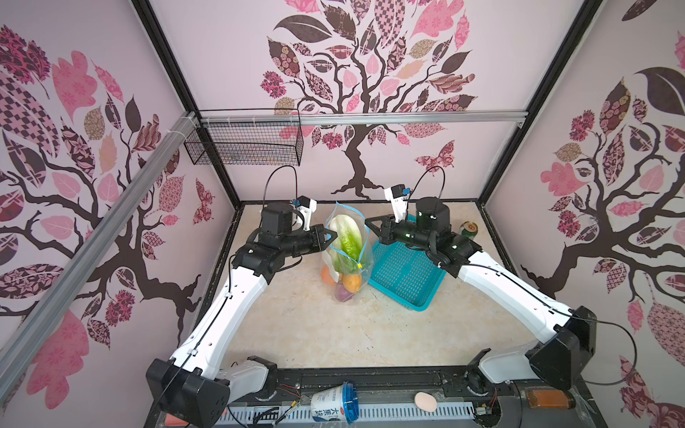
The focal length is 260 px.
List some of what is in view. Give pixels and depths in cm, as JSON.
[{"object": "pink egg shaped toy", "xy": [427, 402], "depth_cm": 71.7}, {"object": "brown amber bottle", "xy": [536, 398], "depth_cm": 69.7}, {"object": "white blue yogurt cup", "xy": [342, 402], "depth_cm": 65.4}]
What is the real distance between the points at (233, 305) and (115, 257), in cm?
41.1
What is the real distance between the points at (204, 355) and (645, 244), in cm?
93.6
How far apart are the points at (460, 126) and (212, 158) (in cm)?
99.2
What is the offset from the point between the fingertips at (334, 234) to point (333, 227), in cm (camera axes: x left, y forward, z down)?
0.8, 4.2, -1.9
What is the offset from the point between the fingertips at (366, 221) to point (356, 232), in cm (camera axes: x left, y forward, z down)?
2.6, 4.5, 3.3
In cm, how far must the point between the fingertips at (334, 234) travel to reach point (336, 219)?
6.7
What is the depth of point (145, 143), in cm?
71.7
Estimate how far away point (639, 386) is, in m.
0.61
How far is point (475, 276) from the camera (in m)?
0.51
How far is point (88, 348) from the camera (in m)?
0.57
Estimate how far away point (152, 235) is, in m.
0.75
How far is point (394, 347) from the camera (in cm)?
83.4
